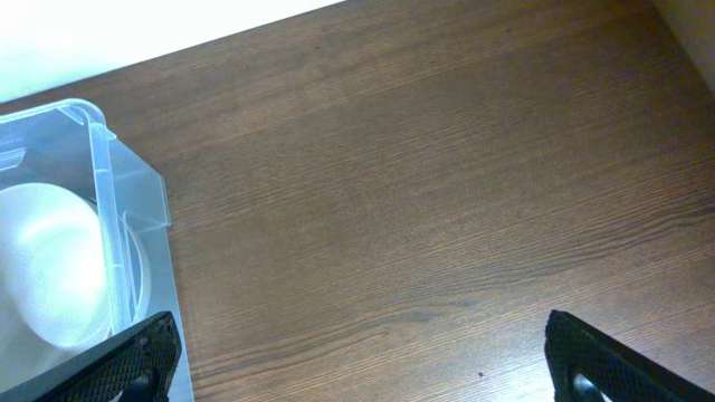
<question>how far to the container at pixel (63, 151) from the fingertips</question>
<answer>around 15.1 in</answer>
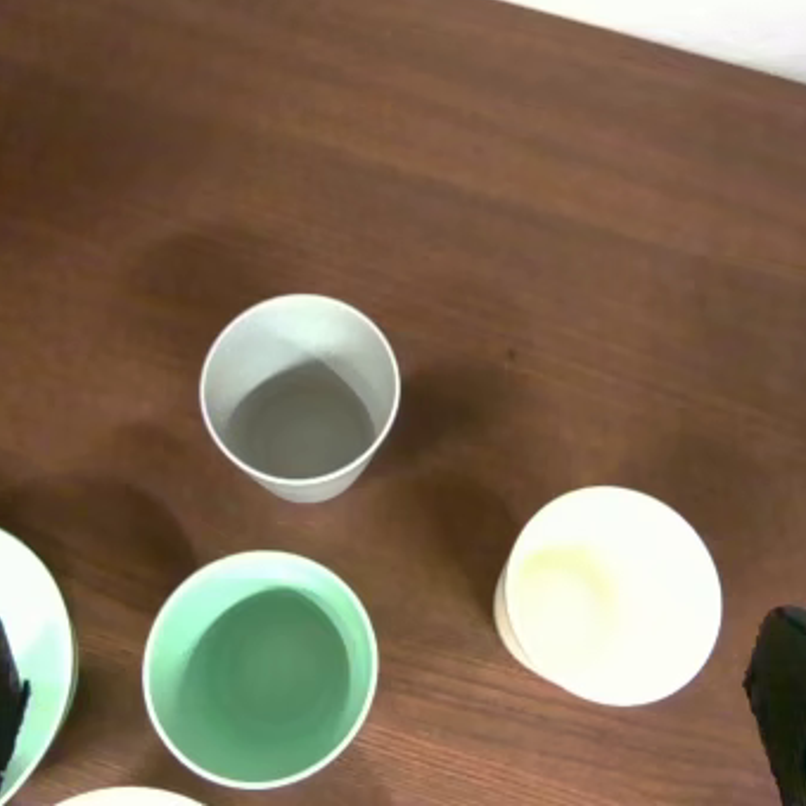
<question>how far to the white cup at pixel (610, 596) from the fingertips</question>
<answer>around 10.9 in</answer>
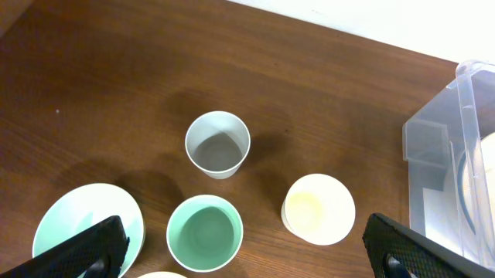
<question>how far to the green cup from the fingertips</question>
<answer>around 10.2 in</answer>
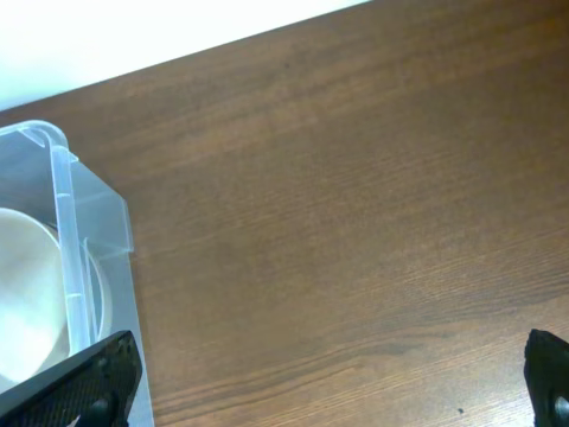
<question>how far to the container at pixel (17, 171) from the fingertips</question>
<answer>around 14.8 in</answer>
